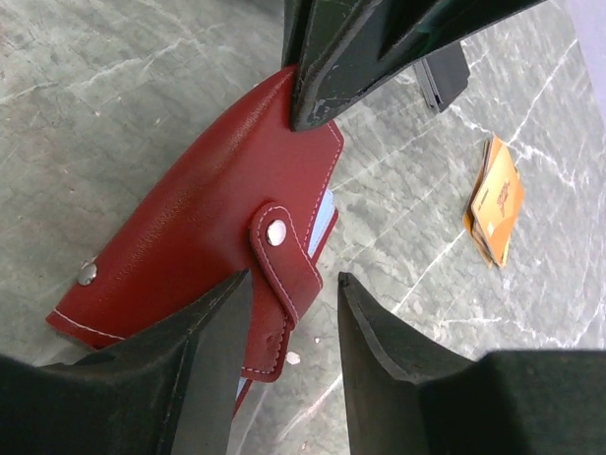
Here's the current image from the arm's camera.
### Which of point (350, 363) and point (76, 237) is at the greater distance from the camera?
point (76, 237)

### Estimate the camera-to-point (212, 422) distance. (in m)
roughly 0.10 m

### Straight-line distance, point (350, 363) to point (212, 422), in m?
roughly 0.03 m

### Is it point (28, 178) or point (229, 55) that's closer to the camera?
point (28, 178)

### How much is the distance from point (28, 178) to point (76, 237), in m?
roughly 0.02 m

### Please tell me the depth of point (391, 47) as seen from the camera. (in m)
roughly 0.12 m

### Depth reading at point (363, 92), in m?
roughly 0.14 m

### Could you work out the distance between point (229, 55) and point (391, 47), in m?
roughly 0.08 m

